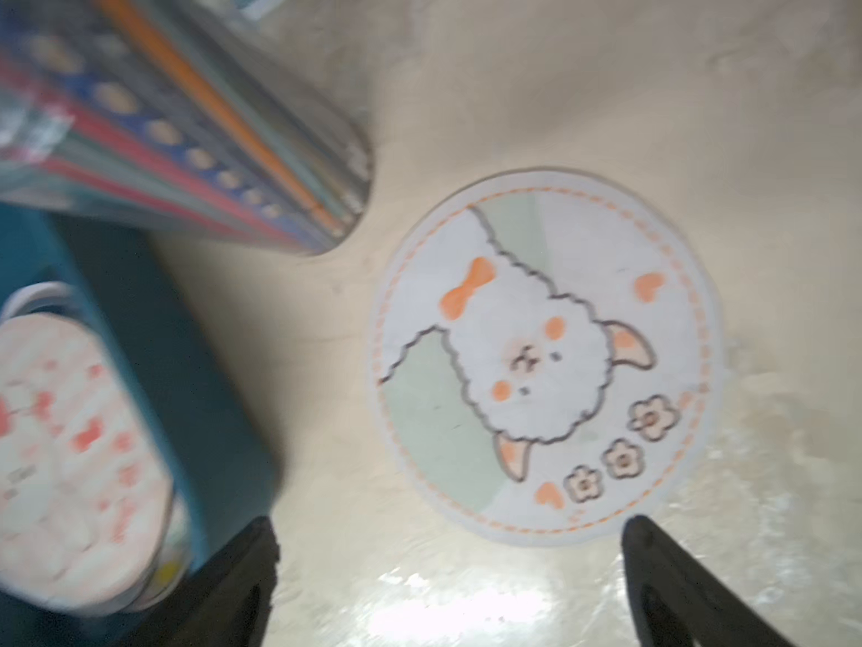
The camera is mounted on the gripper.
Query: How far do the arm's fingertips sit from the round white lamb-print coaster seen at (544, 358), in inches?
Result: Approximately 4.7 inches
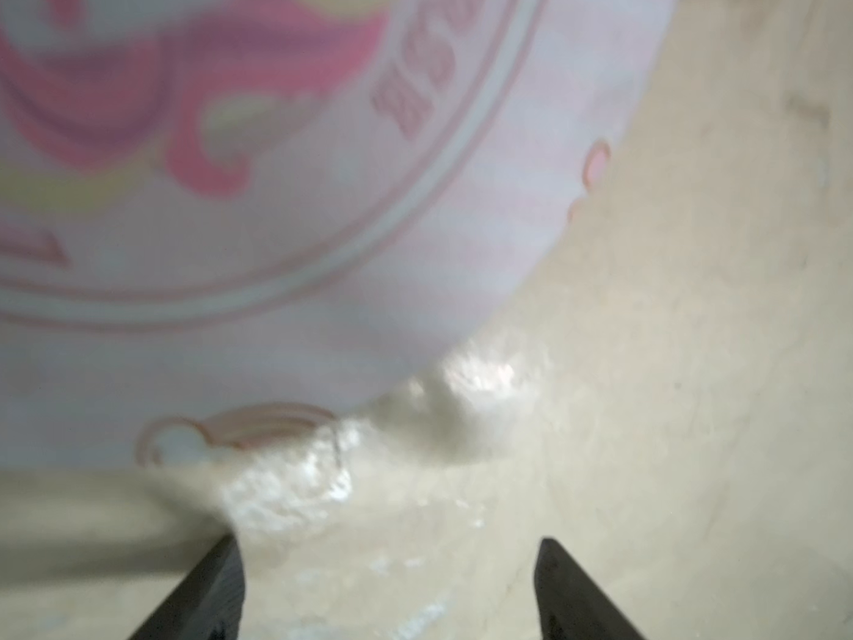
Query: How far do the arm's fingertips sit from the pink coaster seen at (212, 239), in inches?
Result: Approximately 3.1 inches
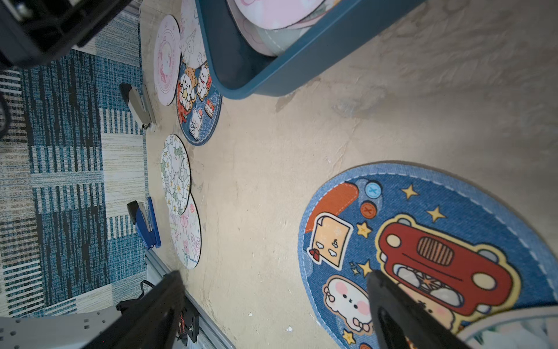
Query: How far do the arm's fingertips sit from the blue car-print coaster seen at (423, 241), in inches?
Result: Approximately 4.8 inches
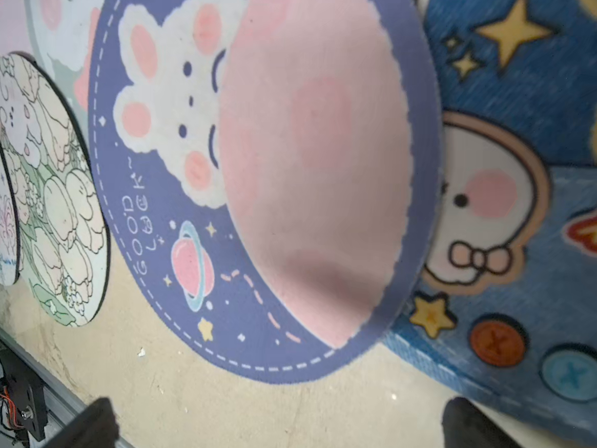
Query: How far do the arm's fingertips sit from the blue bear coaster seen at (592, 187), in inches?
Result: Approximately 3.7 inches
